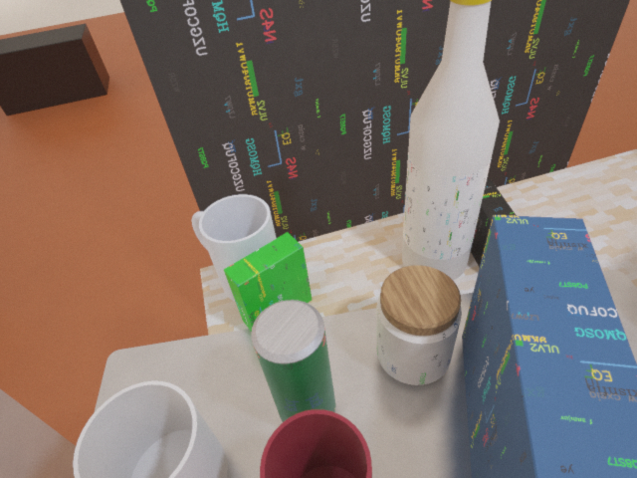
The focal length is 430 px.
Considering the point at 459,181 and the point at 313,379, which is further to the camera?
the point at 459,181

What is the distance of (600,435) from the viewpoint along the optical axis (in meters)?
0.209

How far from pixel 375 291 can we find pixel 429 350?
140 mm

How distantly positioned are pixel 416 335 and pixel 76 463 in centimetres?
26.2

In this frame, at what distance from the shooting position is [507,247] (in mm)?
299

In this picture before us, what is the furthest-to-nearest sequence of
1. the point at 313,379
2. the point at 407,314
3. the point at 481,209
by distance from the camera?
the point at 481,209
the point at 407,314
the point at 313,379

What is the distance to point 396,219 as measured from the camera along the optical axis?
57.2cm

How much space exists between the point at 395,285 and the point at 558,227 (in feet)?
0.431

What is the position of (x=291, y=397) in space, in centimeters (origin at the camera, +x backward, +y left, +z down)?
(-33.0, 2.1, 12.1)

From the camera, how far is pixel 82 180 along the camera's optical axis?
6.854 ft

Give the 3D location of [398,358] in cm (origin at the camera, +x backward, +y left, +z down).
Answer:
(-37.9, -7.0, 10.4)

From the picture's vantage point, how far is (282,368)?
0.299m

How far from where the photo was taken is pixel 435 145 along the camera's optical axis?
371mm

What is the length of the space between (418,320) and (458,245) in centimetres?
13.8

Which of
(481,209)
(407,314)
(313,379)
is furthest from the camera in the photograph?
(481,209)

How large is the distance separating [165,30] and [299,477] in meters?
0.573

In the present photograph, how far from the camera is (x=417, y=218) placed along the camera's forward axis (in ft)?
1.445

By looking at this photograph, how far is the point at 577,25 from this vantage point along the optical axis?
77.7cm

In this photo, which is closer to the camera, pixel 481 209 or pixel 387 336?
pixel 387 336

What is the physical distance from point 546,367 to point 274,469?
0.611 feet

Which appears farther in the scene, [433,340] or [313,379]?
[433,340]

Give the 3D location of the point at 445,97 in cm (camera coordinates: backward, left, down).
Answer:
(-35.3, -10.3, -11.5)

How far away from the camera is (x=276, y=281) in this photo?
43.1 cm
